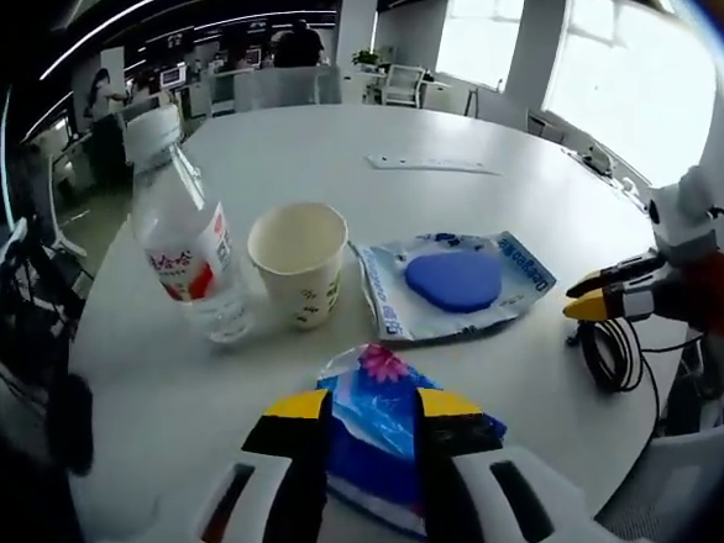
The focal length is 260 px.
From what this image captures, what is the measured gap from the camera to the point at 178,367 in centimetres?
16.8

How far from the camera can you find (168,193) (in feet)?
0.331

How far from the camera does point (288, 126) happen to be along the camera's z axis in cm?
59.4

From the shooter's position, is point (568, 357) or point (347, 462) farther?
point (568, 357)

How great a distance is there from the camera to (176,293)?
13.4 cm

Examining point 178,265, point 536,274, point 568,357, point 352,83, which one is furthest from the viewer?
point 352,83

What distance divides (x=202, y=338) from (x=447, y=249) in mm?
270

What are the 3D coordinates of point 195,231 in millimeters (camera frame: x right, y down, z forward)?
(-87, -21, 116)

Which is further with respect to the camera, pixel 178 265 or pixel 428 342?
pixel 428 342

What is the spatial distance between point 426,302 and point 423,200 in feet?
0.624

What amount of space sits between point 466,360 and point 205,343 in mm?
222

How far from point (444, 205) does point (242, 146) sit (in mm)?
446

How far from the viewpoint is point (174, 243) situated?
11.1cm

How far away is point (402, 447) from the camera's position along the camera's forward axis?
128 mm

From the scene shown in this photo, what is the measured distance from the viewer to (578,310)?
0.178 meters

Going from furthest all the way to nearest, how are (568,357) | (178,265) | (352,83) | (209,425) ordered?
1. (352,83)
2. (568,357)
3. (209,425)
4. (178,265)

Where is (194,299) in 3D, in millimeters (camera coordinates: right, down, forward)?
(-107, 17, 141)

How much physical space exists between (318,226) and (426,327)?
0.395ft

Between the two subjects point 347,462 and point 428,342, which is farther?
point 428,342

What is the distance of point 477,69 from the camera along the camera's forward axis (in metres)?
2.587

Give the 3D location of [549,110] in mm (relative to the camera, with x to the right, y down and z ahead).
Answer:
(1941, -1729, 1820)

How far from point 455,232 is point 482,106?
1364 mm

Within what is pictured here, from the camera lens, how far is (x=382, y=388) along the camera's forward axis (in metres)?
0.169
